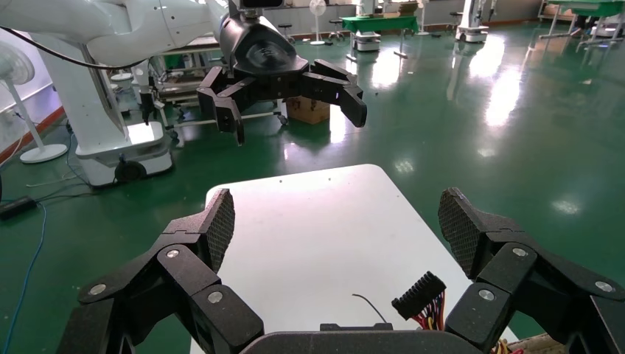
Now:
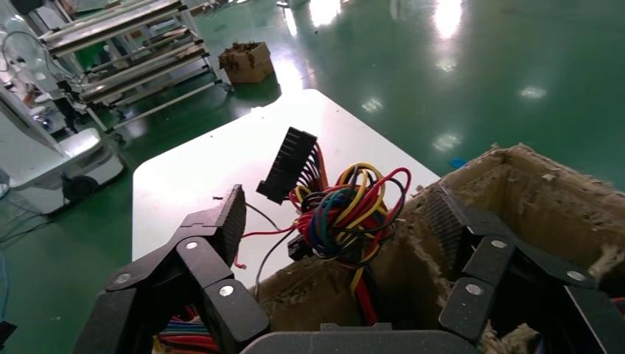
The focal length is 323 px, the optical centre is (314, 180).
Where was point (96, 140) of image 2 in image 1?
[160, 135]
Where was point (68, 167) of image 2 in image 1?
[128, 151]
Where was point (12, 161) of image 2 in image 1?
[87, 133]
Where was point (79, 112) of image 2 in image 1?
[156, 108]
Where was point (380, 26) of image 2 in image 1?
[437, 107]
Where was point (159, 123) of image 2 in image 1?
[212, 133]
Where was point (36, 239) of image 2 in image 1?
[77, 205]
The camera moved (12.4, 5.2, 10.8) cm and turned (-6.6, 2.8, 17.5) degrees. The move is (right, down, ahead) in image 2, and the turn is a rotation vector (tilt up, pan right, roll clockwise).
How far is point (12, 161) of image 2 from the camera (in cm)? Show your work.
Same point in image 1: (87, 133)
Lens distortion: small
Corrected for the turn = (87, 133) rotated by (6.6, -2.8, -17.5) degrees = (50, 170)
Disparity in x = 50 - 12 = 38 px
Pixels from centre = 50 - 314 = -264 px
Depth = (focal length * move right - pixels from centre * move ahead) / disparity = (323 * 12.4 - (-264) * 10.8) / 38 = (4005.2 - (-2851.2)) / 38 = 6856.4 / 38 = 180.4 cm
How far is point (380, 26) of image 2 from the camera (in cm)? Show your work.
Same point in image 1: (437, 107)
Lens distortion: small
Corrected for the turn = (437, 107) rotated by (6.6, -2.8, -17.5) degrees = (390, 36)
Disparity in x = 390 - 380 = 10 px
Pixels from centre = 390 - 314 = 76 px
Depth = (focal length * move right - pixels from centre * move ahead) / disparity = (323 * 12.4 - 76 * 10.8) / 10 = (4005.2 - 820.8) / 10 = 3184.4 / 10 = 318.4 cm
